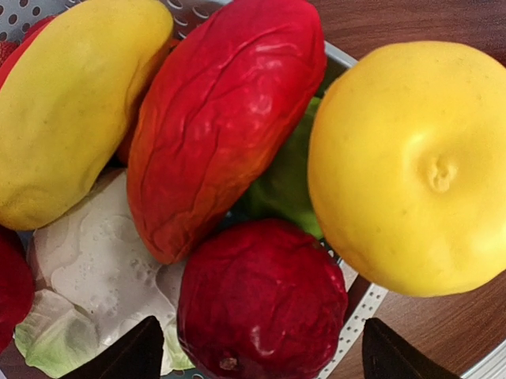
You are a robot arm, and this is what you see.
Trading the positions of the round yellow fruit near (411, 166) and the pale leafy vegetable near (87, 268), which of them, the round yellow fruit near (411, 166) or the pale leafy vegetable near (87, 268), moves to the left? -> the round yellow fruit
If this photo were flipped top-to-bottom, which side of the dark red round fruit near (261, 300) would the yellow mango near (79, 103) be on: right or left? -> left
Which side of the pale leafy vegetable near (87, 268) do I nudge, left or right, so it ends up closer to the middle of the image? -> left
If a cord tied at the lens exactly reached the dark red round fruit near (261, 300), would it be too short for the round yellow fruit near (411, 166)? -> no
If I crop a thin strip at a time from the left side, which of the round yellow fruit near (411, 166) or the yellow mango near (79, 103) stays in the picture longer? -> the round yellow fruit
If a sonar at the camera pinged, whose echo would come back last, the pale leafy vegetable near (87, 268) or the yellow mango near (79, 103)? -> the pale leafy vegetable
